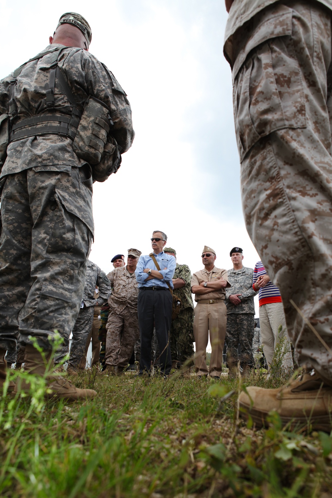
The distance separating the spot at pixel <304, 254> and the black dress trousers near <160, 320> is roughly 2.85 m.
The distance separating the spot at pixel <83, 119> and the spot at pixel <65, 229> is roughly 0.75 m.
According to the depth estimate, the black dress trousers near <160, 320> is 4.33 m from the camera.
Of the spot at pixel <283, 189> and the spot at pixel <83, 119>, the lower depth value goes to the spot at pixel <283, 189>.
